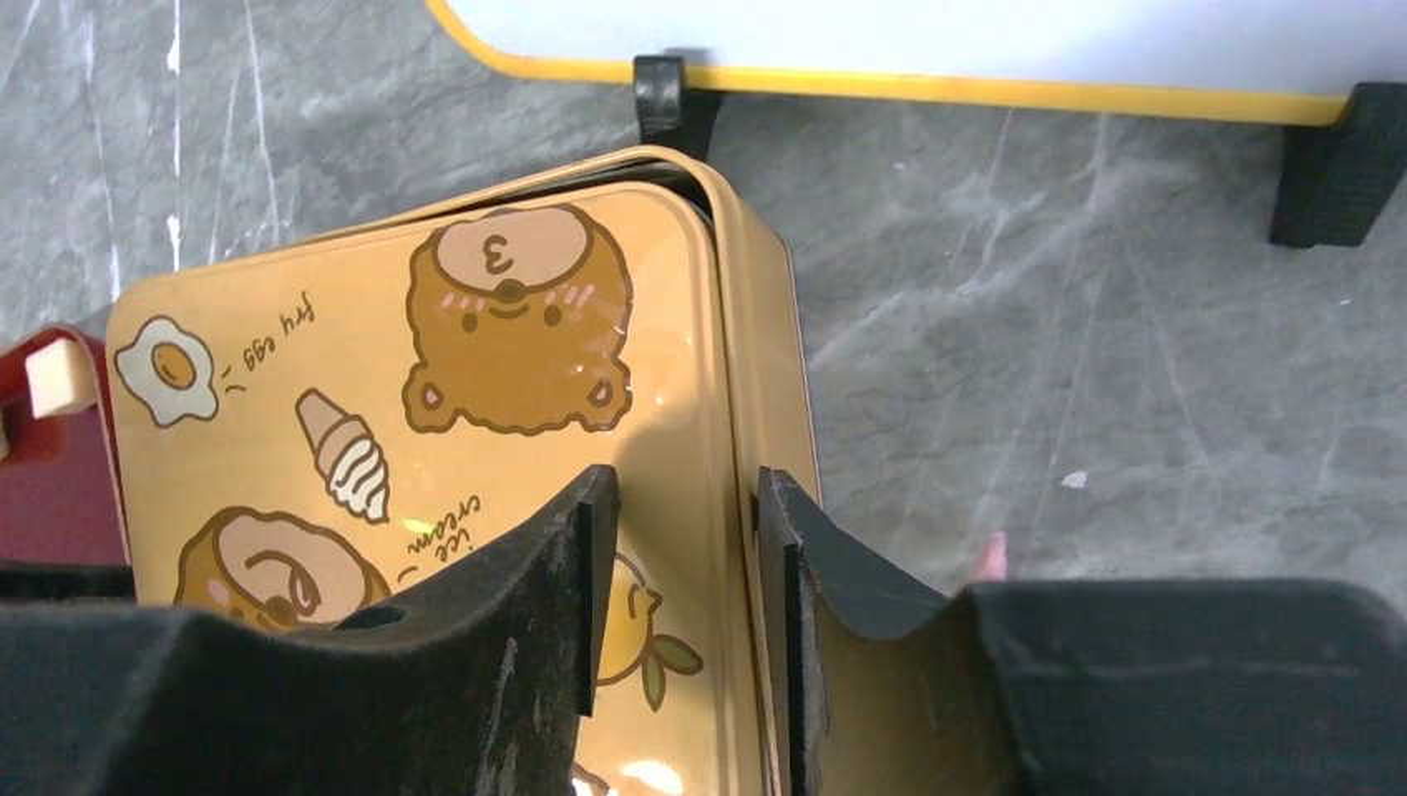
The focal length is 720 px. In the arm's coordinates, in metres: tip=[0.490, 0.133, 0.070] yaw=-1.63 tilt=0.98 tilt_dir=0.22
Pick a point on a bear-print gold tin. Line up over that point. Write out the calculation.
Bear-print gold tin: at (379, 377)
Spot straight below the gripper: (688, 485)
Error right in the picture: about -0.079 m
Error up in the picture: about 0.024 m
Picture right, in the arm's axes = (cos(yaw), sin(yaw)) = (cos(-1.63), sin(-1.63)) = (-0.059, -0.998)
Picture up, in the arm's axes = (-sin(yaw), cos(yaw)) = (0.998, -0.059)
Move = error right * picture right + error up * picture up = -0.079 * (-0.059, -0.998) + 0.024 * (0.998, -0.059) = (0.029, 0.077) m
New position = tip + move = (0.490, 0.133) + (0.029, 0.077) = (0.519, 0.210) m
Distance to move = sqrt(0.029^2 + 0.077^2) = 0.082 m
Lined up already (within 0.02 m)? 0.082 >= 0.02, so no
